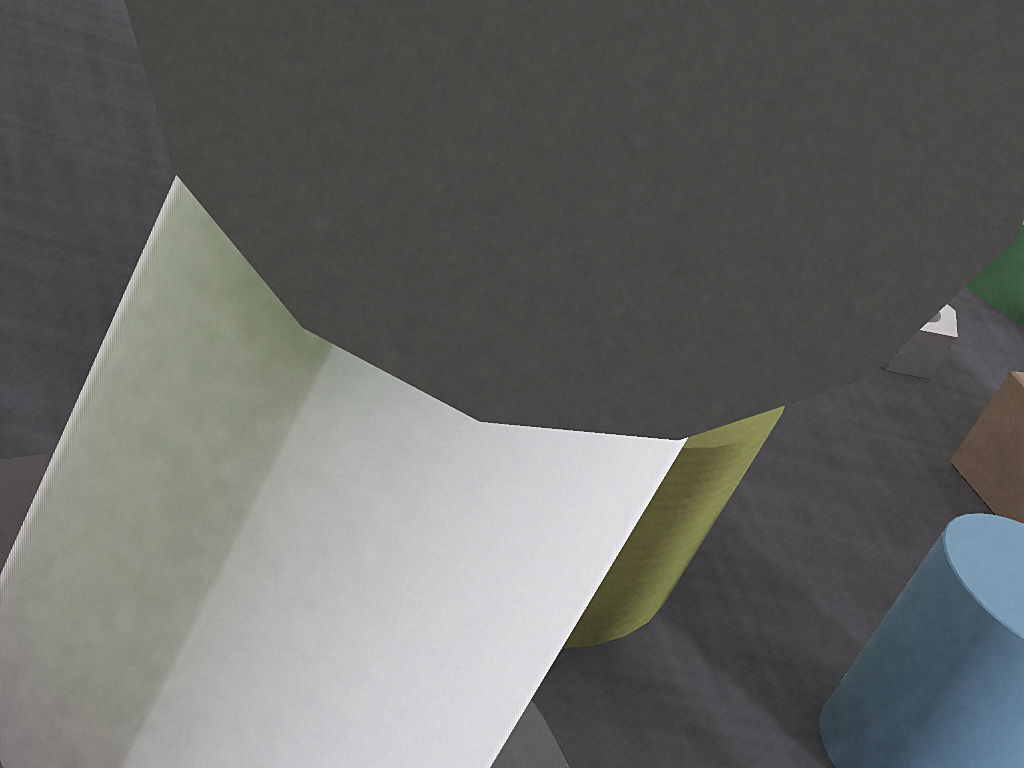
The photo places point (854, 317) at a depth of 235 mm.
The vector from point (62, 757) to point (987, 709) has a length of 192 mm.
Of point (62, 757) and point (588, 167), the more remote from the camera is point (62, 757).
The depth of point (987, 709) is 432 mm.
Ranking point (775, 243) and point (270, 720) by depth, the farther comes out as point (270, 720).
